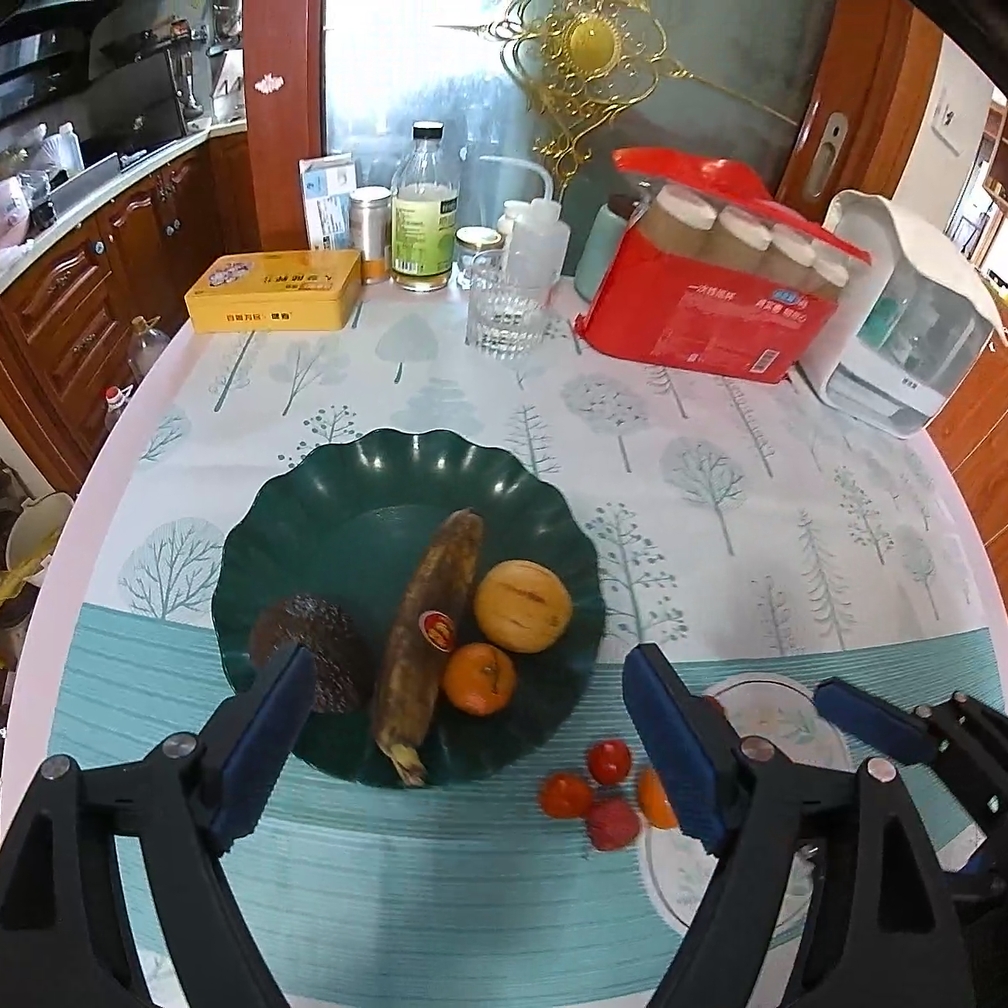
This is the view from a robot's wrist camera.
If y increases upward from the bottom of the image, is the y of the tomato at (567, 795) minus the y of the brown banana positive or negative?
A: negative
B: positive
A

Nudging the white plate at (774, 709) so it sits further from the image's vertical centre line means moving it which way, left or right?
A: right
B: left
A

